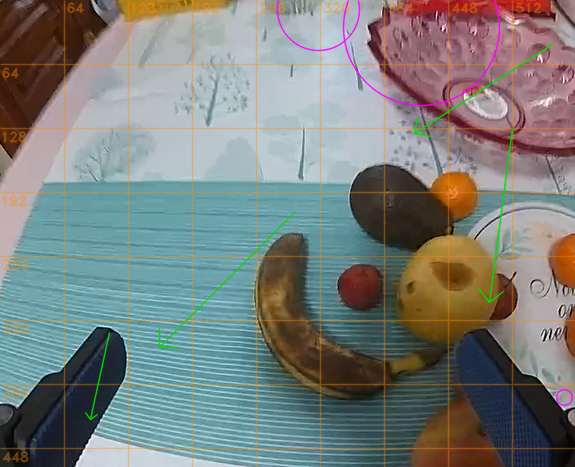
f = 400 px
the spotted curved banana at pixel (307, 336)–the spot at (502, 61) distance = 16.0 inches
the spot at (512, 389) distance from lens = 3.1 inches
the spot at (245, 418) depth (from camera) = 9.6 inches
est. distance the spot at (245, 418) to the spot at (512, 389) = 8.0 inches
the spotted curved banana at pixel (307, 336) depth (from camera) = 9.6 inches
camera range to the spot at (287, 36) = 18.7 inches
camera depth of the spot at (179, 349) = 10.7 inches
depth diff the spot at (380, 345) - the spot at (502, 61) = -5.4 inches
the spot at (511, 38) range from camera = 15.5 inches
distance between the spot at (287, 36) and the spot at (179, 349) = 16.0 inches
